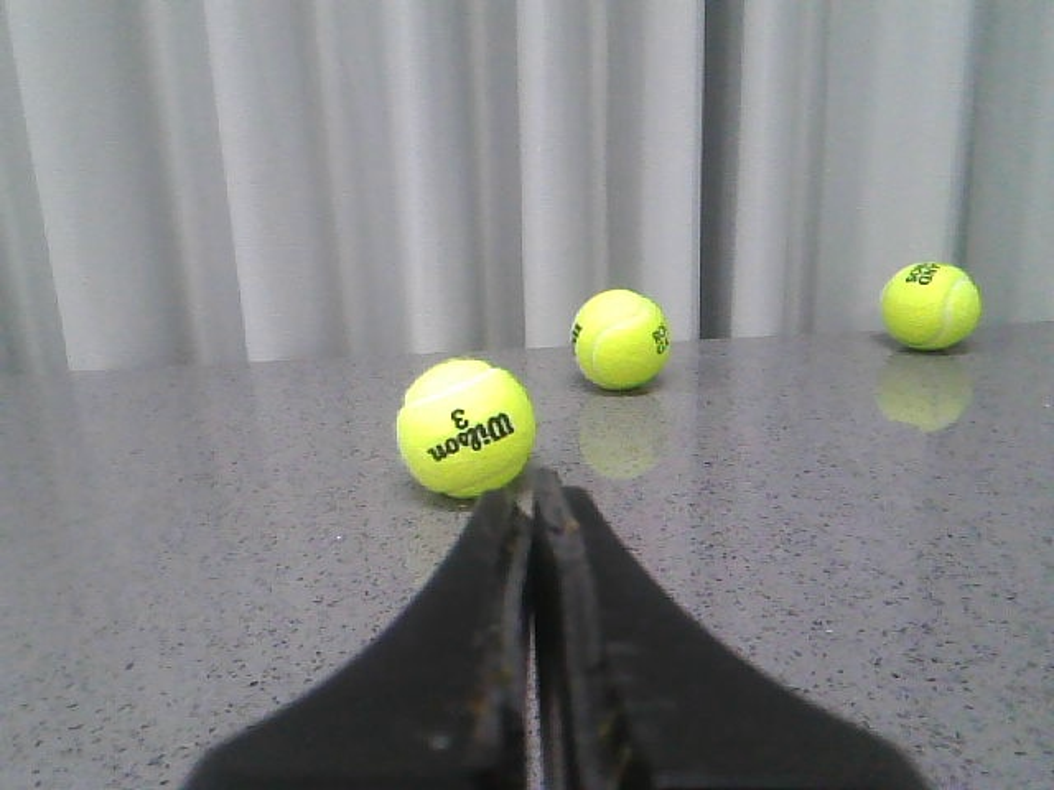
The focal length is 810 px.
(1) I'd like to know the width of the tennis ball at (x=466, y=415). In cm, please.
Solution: about 6.6 cm
